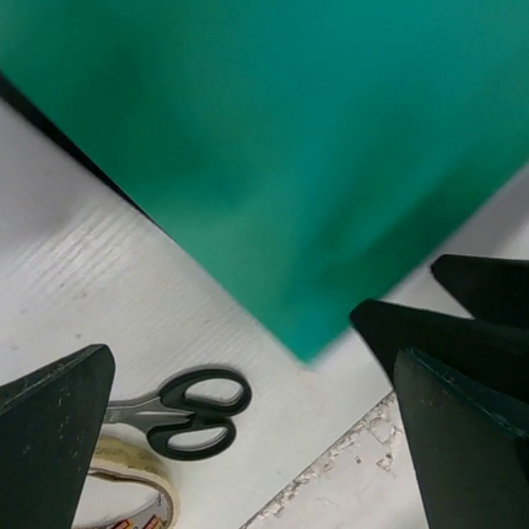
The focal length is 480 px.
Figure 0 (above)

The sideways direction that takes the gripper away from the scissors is right.
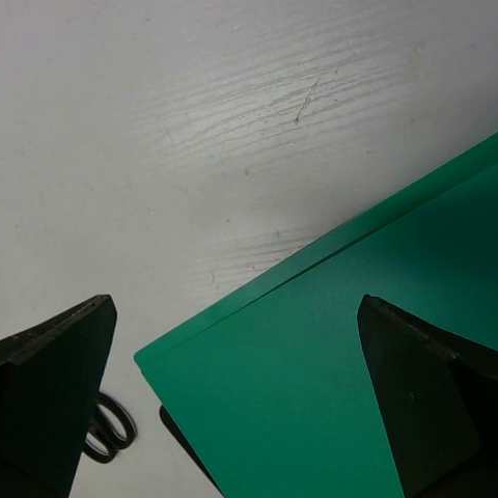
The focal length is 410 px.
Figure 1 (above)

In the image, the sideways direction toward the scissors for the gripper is left.
